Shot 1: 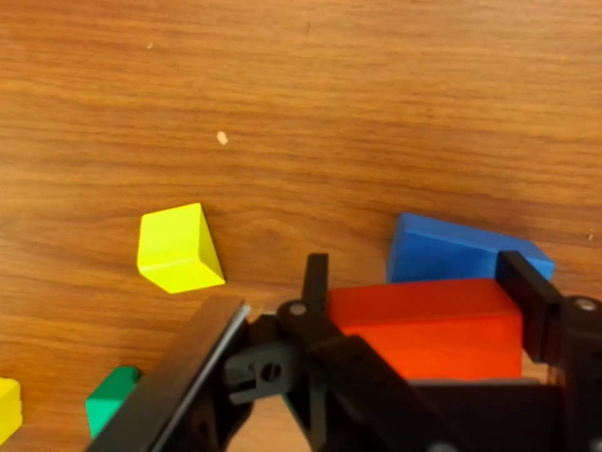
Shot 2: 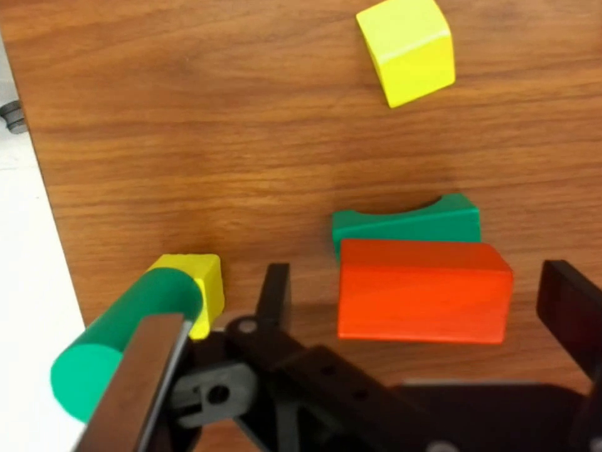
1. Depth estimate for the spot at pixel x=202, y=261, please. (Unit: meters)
~0.211 metres
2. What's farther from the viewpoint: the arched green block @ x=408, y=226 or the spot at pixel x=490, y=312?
The arched green block @ x=408, y=226
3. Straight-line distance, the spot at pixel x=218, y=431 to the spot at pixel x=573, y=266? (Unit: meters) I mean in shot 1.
~0.176 metres
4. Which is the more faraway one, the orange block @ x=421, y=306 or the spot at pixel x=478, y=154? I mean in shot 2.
The spot at pixel x=478, y=154
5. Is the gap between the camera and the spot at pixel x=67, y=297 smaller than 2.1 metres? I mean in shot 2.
Yes
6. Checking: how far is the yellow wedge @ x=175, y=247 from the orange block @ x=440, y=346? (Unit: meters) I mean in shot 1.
~0.122 metres
